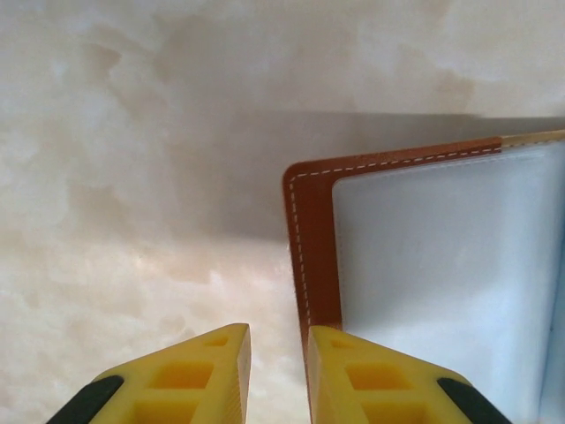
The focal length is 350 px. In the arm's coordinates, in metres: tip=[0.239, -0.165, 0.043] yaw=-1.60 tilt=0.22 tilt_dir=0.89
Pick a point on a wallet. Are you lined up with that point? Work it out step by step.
Wallet: pixel (313, 256)
Where the gripper would land: (296, 280)
Offset right in the picture ≈ 0.007 m
Offset up in the picture ≈ 0.016 m
Picture right, in the arm's axes = (cos(yaw), sin(yaw)) = (cos(-1.60), sin(-1.60)) = (-0.029, -1.000)
Picture up, in the arm's axes = (-sin(yaw), cos(yaw)) = (1.000, -0.029)
Move = offset right * picture right + offset up * picture up = 0.007 * (-0.029, -1.000) + 0.016 * (1.000, -0.029) = (0.016, -0.007) m
New position = tip + move = (0.239, -0.165) + (0.016, -0.007) = (0.255, -0.172) m
Distance to move = sqrt(0.016^2 + (-0.007)^2) = 0.017 m
Lined up (within 0.02 m)? 0.017 < 0.02, so yes
